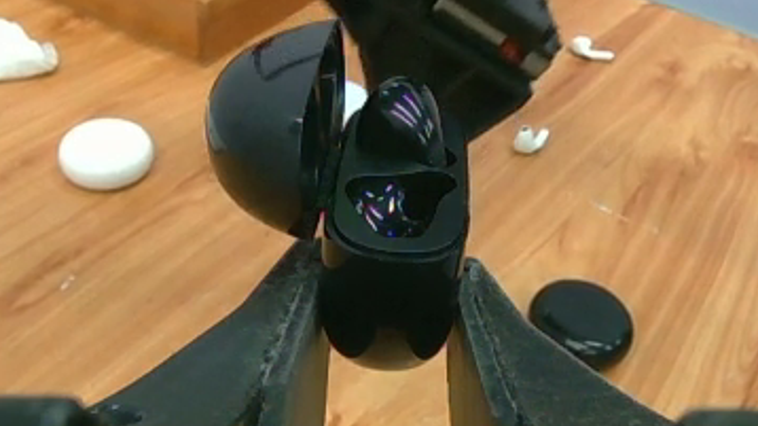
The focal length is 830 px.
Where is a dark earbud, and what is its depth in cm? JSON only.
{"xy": [399, 109], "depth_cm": 12.6}
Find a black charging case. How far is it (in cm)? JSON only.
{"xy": [390, 253], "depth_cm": 10.7}
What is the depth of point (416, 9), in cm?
27.7
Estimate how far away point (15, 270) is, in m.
0.391
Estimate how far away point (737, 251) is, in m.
0.458
